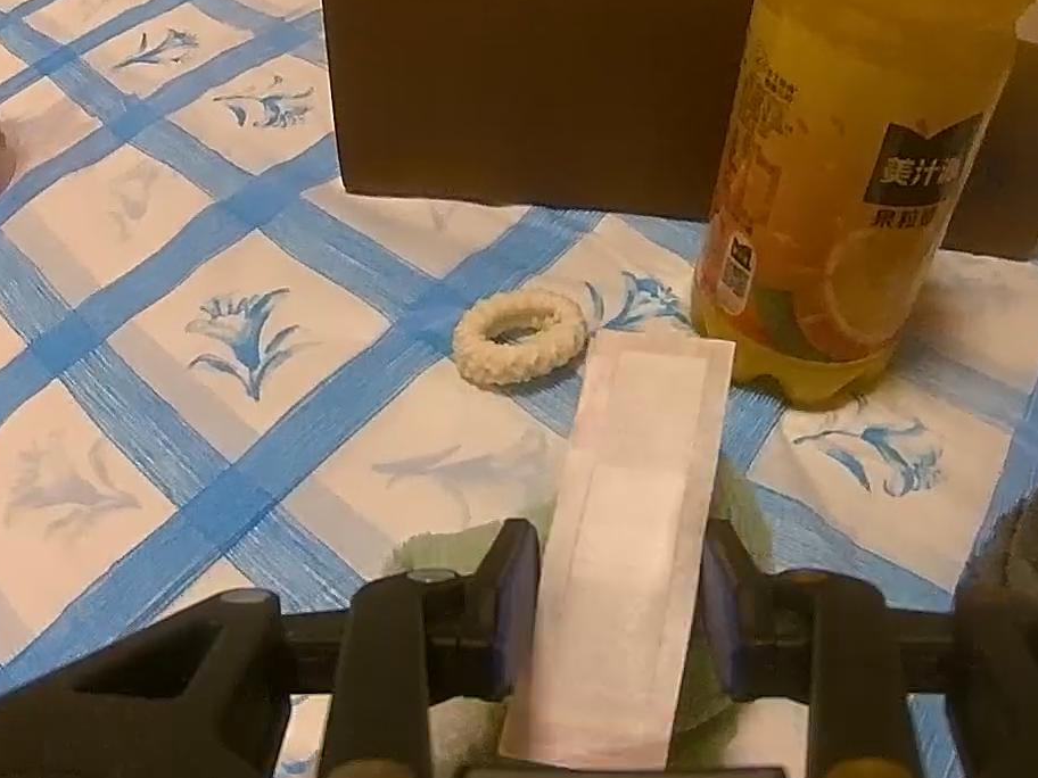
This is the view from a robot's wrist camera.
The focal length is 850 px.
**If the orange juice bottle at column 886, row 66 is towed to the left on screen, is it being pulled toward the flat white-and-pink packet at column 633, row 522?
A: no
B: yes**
B

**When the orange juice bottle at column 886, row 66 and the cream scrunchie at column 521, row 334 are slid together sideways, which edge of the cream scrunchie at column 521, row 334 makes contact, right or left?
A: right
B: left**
A

